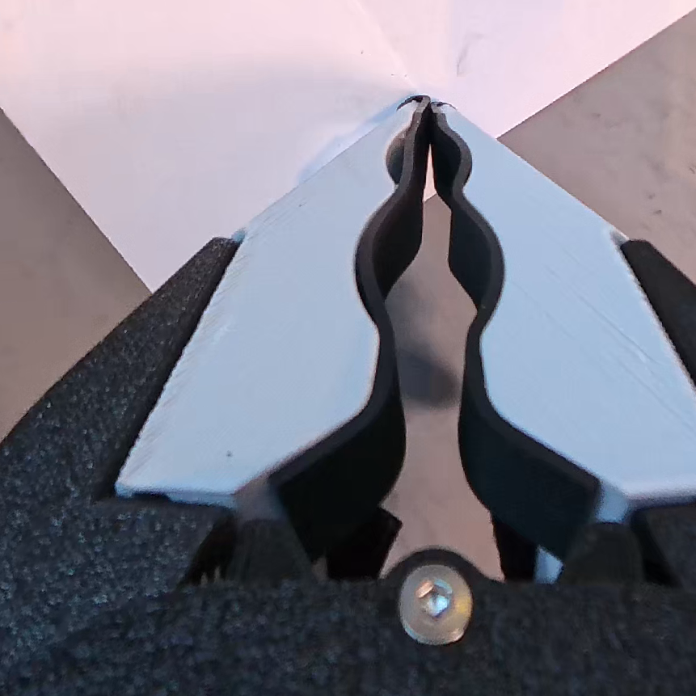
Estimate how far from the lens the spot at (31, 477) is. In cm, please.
7 centimetres
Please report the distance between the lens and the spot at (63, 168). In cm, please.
16 centimetres
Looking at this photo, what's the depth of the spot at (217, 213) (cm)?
16 centimetres
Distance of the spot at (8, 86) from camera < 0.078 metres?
no
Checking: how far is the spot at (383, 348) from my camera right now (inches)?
3 inches
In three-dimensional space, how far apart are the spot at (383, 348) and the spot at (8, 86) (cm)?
13 centimetres
